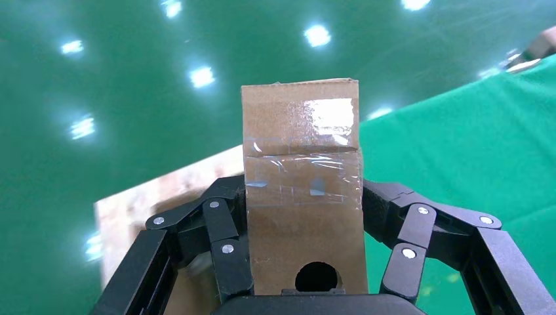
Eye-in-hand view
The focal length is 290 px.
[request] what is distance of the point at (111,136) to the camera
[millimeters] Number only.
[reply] 680
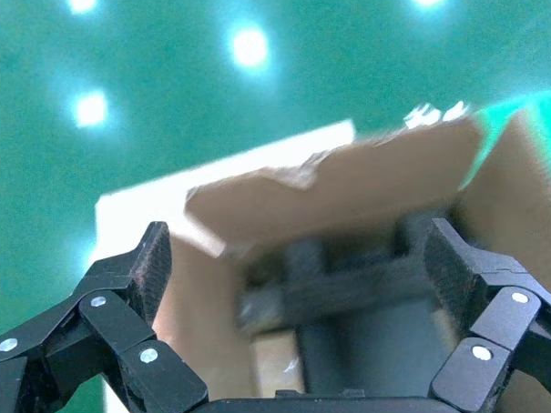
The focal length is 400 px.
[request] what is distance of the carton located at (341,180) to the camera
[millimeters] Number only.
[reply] 322
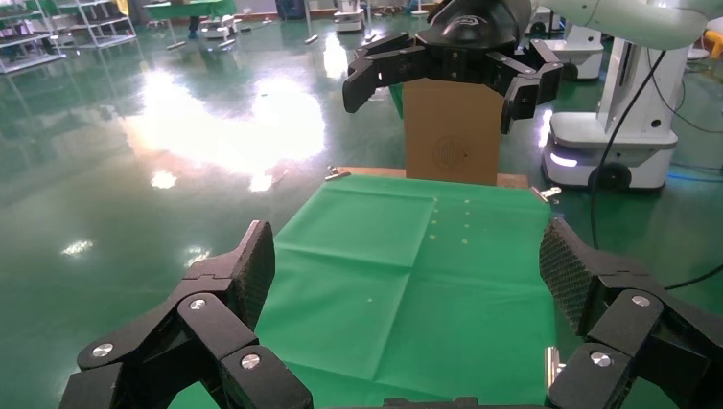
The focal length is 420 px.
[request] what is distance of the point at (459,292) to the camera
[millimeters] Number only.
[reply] 767
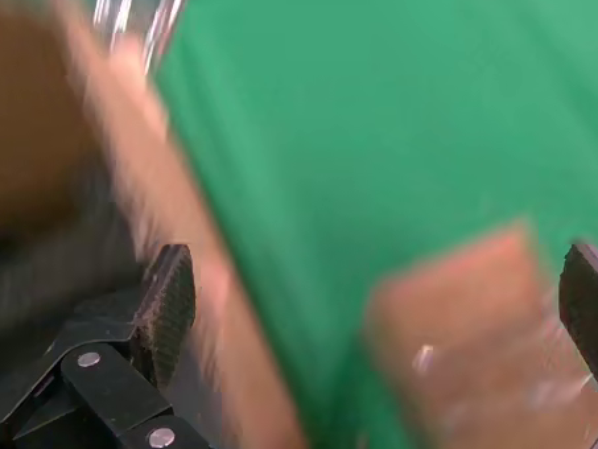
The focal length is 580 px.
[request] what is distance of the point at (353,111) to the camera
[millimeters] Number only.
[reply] 421
